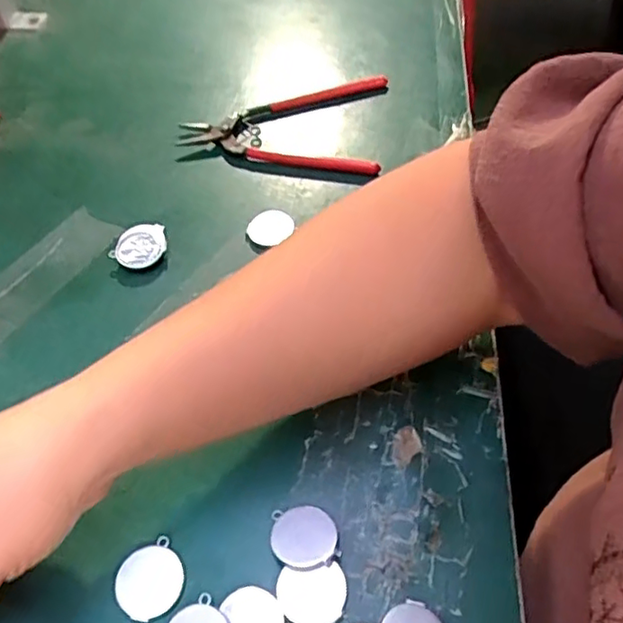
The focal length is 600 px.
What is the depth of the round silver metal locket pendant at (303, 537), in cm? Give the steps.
Opposite edges: (270, 537), (337, 537)
Actual size parallel to the image plane: about 3.0 cm
Apparent size = 337 - 270 = 67 px
Depth = focal length * actual size / apparent size = 600 * 3.0 / 67 = 26.9 cm
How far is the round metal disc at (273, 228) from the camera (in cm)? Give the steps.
Opposite edges: (250, 241), (289, 215)
Actual size parallel to the image plane: about 3.1 cm
Apparent size = sqrt((289 - 250)^2 + (241 - 215)^2) = 47 px
Depth = focal length * actual size / apparent size = 600 * 3.1 / 47 = 39.6 cm
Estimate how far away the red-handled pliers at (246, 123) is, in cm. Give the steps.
Opposite edges: (177, 144), (377, 162)
Actual size parallel to the image plane: about 15.4 cm
Apparent size = sqrt((377 - 177)^2 + (162 - 144)^2) = 201 px
Depth = focal length * actual size / apparent size = 600 * 15.4 / 201 = 46.0 cm
